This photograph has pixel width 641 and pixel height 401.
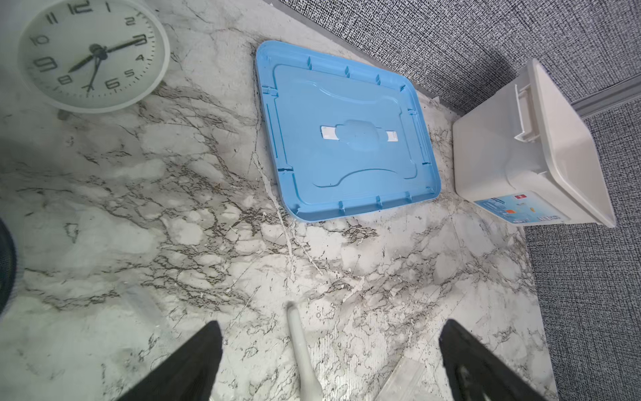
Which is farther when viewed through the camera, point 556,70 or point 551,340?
point 551,340

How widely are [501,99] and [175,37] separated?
1.779ft

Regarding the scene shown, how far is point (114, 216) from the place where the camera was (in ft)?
0.662

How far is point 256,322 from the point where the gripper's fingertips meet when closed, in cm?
18.1

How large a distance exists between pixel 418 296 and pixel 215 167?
35.3 centimetres

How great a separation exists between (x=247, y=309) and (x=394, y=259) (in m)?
0.231

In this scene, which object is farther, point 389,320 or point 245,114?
point 389,320

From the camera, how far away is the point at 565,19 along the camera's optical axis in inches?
16.56

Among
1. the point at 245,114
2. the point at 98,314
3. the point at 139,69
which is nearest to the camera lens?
the point at 98,314

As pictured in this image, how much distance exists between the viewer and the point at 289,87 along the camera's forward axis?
32.2 centimetres

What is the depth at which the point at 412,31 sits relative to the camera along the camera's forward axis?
43.7 cm

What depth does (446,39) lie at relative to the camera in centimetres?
45.1

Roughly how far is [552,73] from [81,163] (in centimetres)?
85.4

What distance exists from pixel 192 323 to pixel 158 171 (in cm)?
14.5

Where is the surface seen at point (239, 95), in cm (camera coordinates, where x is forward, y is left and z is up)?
(28.7, 11.6, 13.3)

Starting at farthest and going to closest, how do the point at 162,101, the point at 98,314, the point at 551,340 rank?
the point at 551,340
the point at 162,101
the point at 98,314

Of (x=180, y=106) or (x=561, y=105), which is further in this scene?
(x=561, y=105)

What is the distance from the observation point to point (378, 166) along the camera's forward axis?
38.2cm

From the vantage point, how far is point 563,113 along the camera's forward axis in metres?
0.484

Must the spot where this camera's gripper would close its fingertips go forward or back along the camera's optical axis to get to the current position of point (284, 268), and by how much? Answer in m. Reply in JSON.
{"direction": "forward", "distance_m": 0.176}

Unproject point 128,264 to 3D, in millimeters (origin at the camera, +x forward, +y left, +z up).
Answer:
(200, 181, -49)

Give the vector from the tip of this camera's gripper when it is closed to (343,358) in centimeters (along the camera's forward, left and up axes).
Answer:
(18.9, -1.8, -13.0)

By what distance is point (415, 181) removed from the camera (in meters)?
0.424

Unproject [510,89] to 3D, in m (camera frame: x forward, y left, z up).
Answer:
(0.424, -0.343, 0.208)

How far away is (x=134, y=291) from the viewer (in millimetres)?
198

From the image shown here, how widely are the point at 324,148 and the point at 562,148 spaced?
0.588 metres

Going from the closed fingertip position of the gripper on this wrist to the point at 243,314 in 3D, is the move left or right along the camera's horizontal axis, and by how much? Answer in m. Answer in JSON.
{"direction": "left", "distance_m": 0.091}
